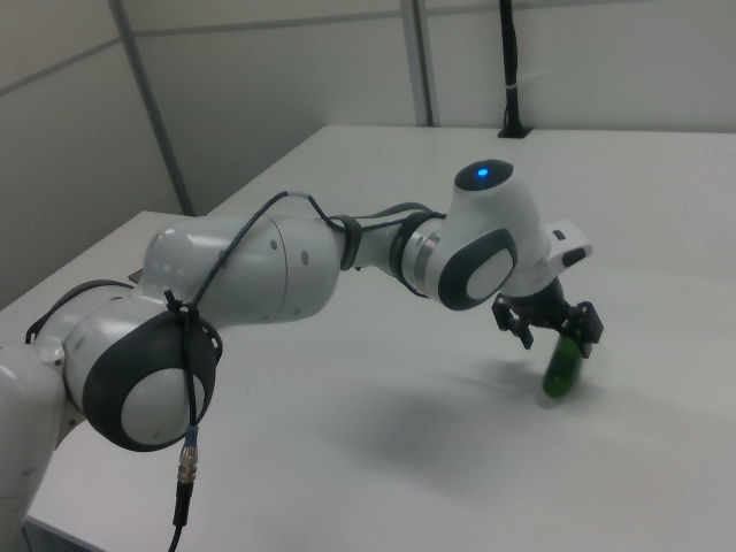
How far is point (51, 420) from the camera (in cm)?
57.8
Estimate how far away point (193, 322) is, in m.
0.591
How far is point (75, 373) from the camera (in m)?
0.578
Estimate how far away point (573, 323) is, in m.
0.966
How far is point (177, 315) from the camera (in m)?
0.582
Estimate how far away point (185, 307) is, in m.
0.607
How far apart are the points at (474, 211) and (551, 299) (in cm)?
20.0
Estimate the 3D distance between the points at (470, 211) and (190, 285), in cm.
34.1
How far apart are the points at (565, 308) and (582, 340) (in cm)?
5.7
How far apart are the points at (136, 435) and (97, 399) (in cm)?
4.2
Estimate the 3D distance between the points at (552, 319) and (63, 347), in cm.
62.5
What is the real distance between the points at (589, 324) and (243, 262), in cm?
51.4
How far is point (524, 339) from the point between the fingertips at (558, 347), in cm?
4.9
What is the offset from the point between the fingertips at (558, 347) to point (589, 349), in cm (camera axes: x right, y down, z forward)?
3.0, -0.3, -4.9
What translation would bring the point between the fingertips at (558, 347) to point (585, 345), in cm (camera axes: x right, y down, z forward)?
2.5, -0.9, -5.2
